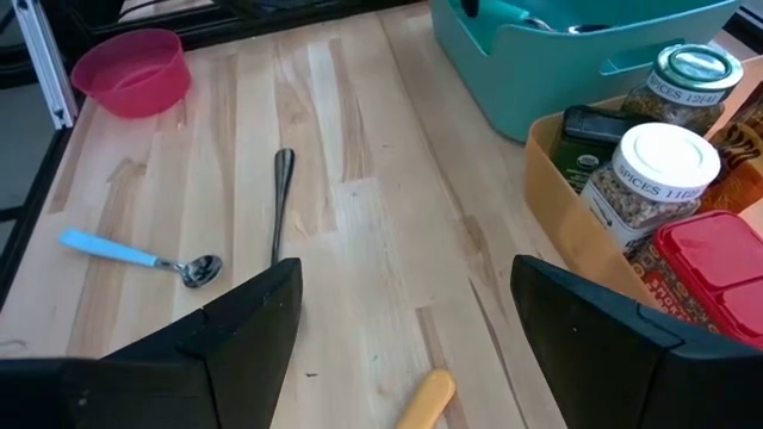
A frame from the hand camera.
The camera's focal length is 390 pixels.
Q: Which way, and how far, should the hand shift sideways to be centered on the white lid?
A: 132 mm to the right
Q: Which way, and how far, should the hand shift sideways to be centered on the red-lidded container at pixel (698,266)?
A: 143 mm to the right
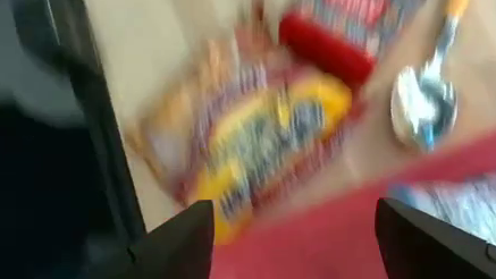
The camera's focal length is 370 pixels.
Q: Which way, and how far, should the hand shift sideways to be centered on the spoon?
A: 87 mm to the right
